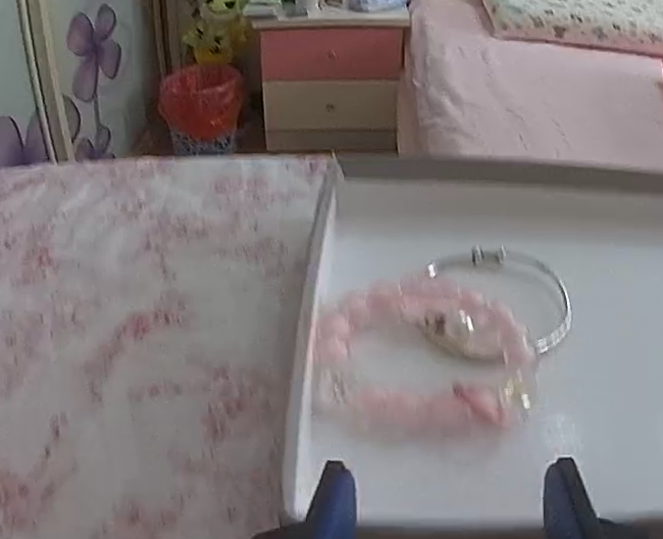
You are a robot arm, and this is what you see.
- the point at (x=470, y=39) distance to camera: 5 feet
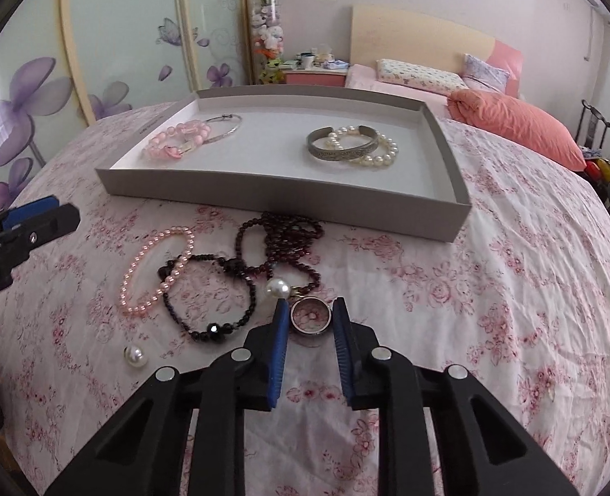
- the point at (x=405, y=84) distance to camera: 4 feet
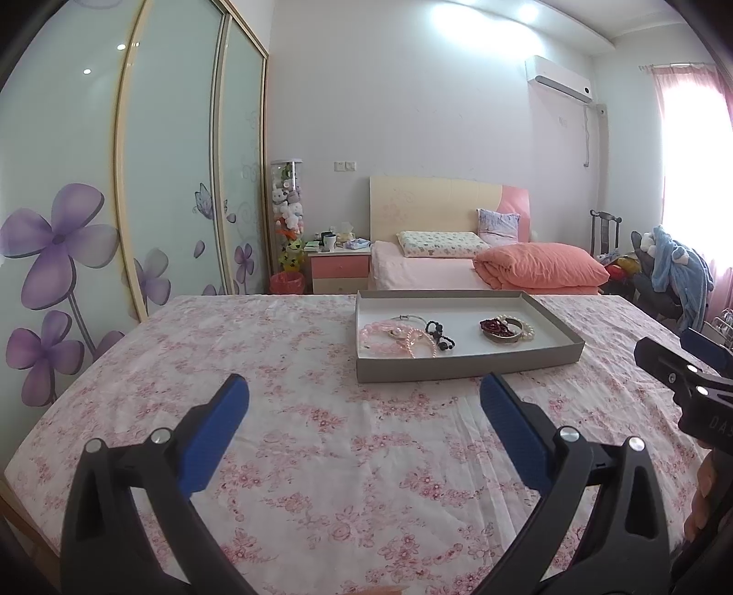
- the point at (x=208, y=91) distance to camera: 3 feet
